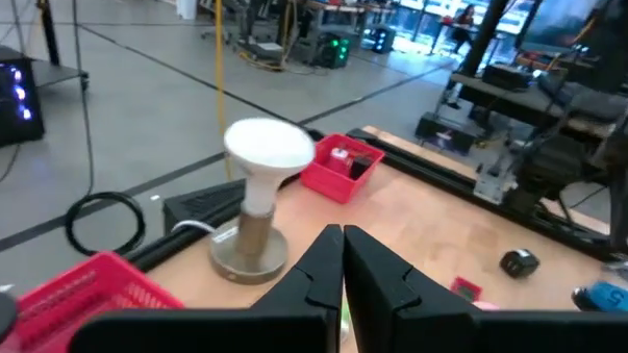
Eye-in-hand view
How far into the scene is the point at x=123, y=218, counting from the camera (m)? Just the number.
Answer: 1.62
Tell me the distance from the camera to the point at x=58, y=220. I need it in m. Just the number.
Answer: 1.52
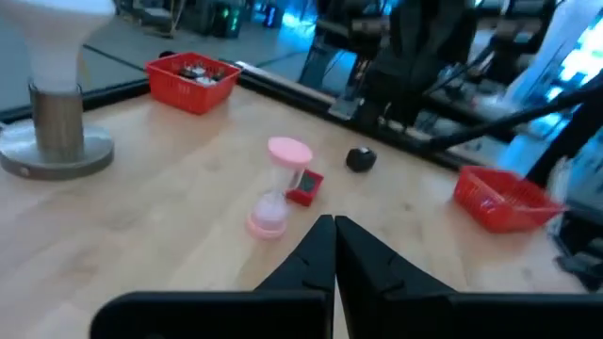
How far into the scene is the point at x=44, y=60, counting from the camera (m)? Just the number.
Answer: 0.26
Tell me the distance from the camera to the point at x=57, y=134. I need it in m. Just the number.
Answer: 0.30
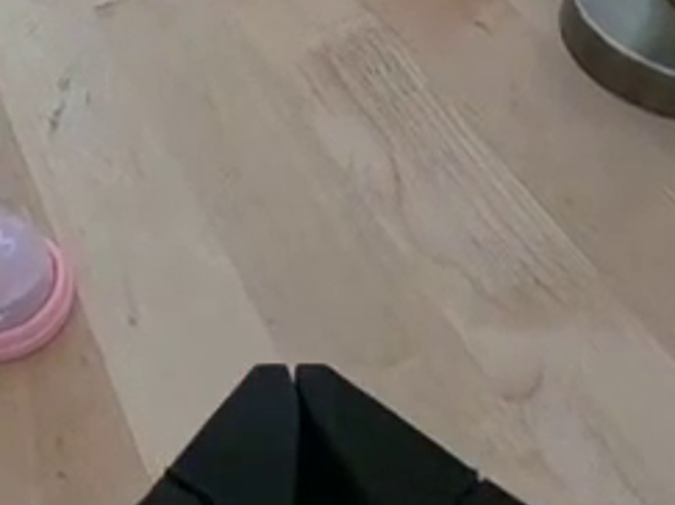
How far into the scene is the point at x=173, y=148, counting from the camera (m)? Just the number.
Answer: 0.30
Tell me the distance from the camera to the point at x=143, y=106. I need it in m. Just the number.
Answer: 0.31
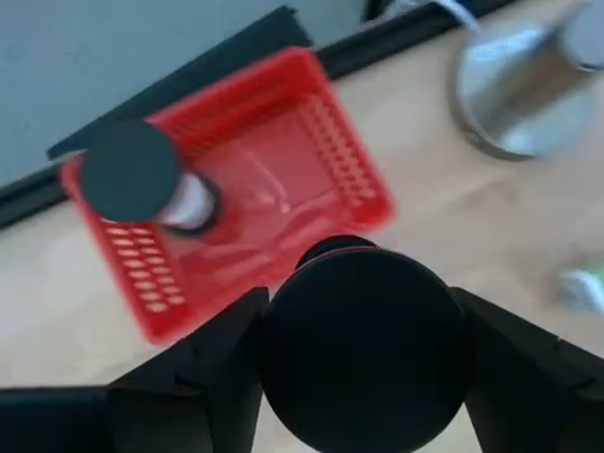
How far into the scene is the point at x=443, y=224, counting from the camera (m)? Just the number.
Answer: 0.28
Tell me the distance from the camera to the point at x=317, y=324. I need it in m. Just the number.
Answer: 0.09
